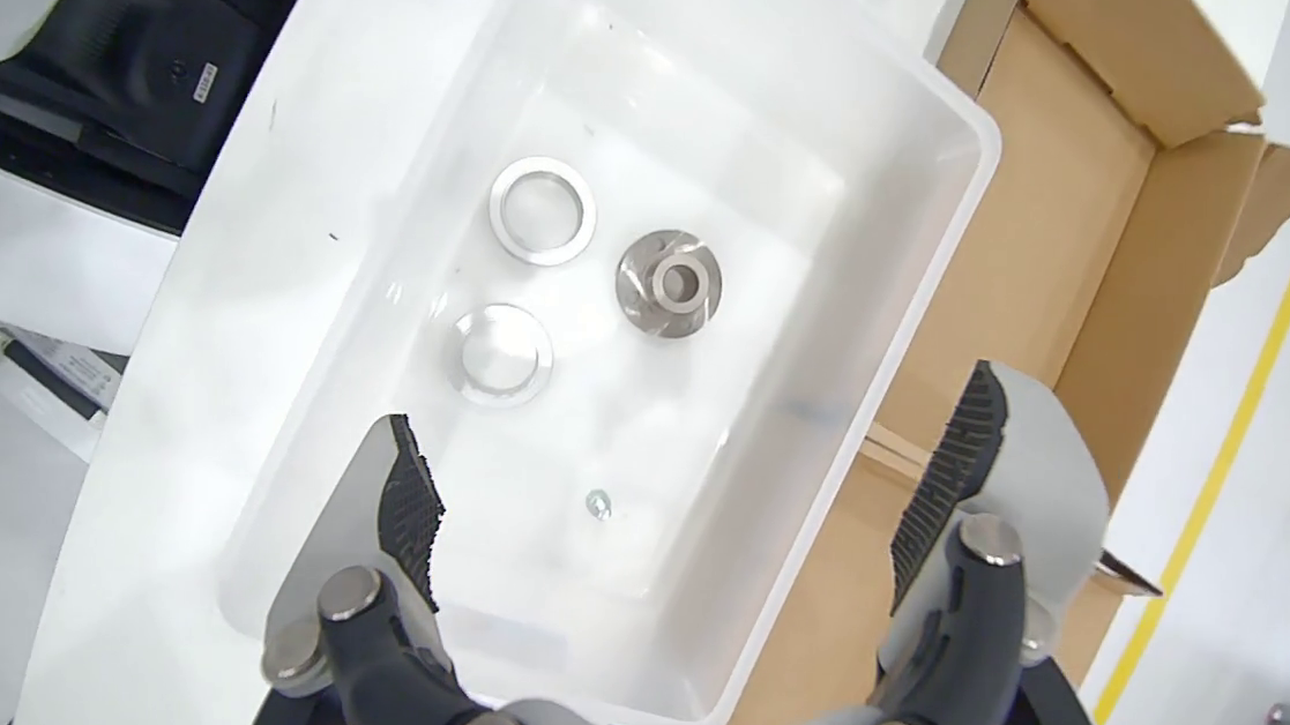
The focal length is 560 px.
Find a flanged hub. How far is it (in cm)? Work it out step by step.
Pixel: (668, 281)
Edge pixels: (669, 230), (669, 338)
Size in the image = 338 − 230 = 108 px
Actual size ≈ 5.5 cm
Depth = focal length × actual size / size in the image = 560 × 5.5 / 108 = 28.5 cm
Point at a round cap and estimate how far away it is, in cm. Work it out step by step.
Pixel: (502, 352)
Edge pixels: (499, 304), (510, 405)
Size in the image = √((510 − 499)² + (405 − 304)²) = 102 px
Actual size ≈ 4.9 cm
Depth = focal length × actual size / size in the image = 560 × 4.9 / 102 = 26.9 cm
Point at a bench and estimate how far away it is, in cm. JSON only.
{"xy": [139, 418], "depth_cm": 23.0}
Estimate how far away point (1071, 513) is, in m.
0.085
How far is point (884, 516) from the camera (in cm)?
36.3
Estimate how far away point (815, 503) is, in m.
0.236
